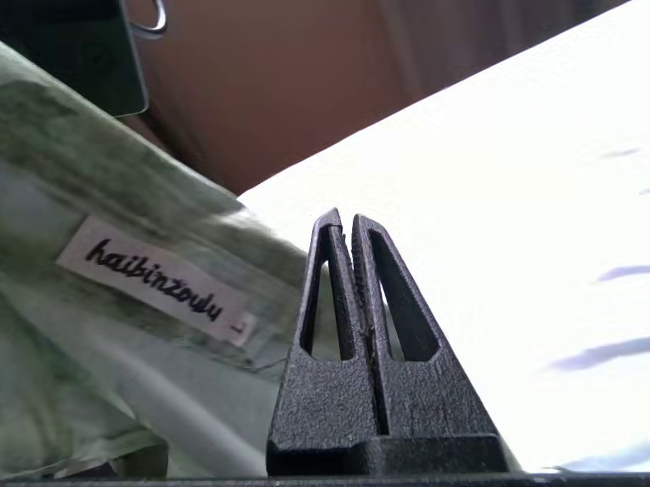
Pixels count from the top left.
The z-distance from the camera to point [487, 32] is 116.2 cm.
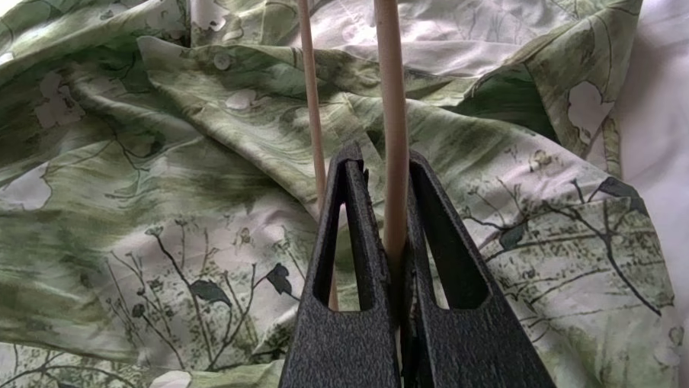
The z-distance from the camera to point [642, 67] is 30.0 cm.
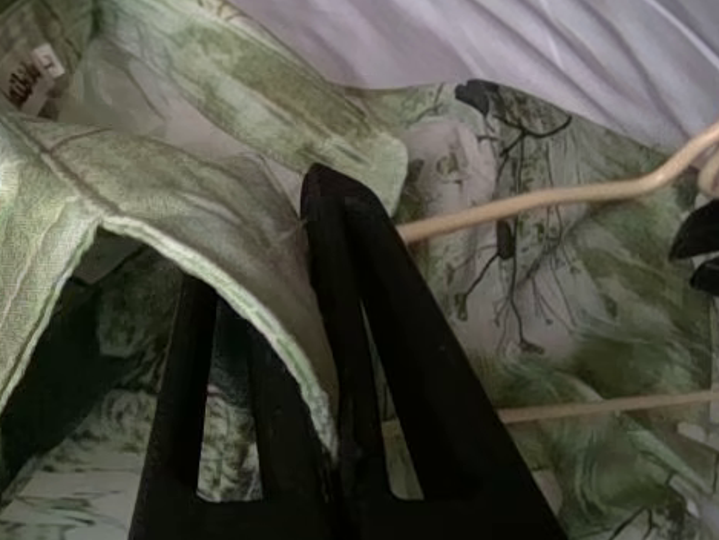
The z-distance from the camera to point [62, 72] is 29.7 cm.
